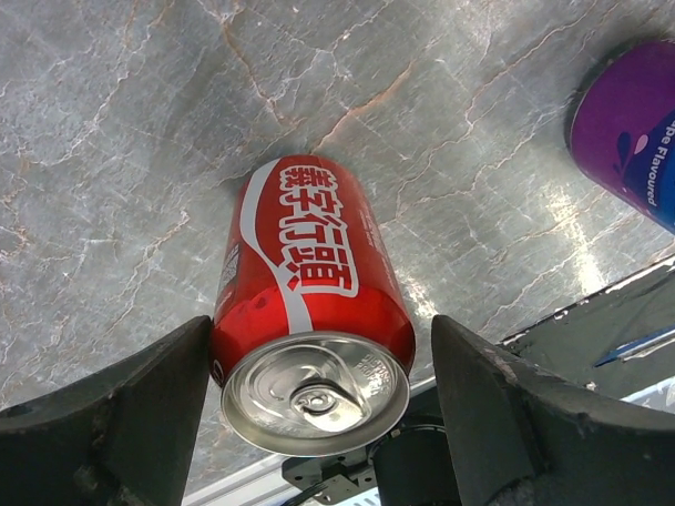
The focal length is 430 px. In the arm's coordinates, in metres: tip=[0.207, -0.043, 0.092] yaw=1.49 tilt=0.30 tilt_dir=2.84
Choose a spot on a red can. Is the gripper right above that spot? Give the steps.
Red can: pixel (309, 300)
Where the gripper would land: (320, 321)
Gap right in the picture ≈ -0.003 m
Gap up in the picture ≈ 0.025 m
Picture right, in the arm's axes = (cos(yaw), sin(yaw)) = (cos(1.49), sin(1.49)) = (0.081, 0.997)
Picture up, in the arm's axes = (-sin(yaw), cos(yaw)) = (-0.997, 0.081)
Move = gap right × picture right + gap up × picture up = -0.003 × (0.081, 0.997) + 0.025 × (-0.997, 0.081) = (-0.025, -0.001) m
New position = tip + move = (0.207, -0.043) + (-0.025, -0.001) = (0.182, -0.044) m
Distance to move = √((-0.025)² + (-0.001)²) = 0.025 m
Lined up (within 0.02 m)? 0.025 ≥ 0.02, so no
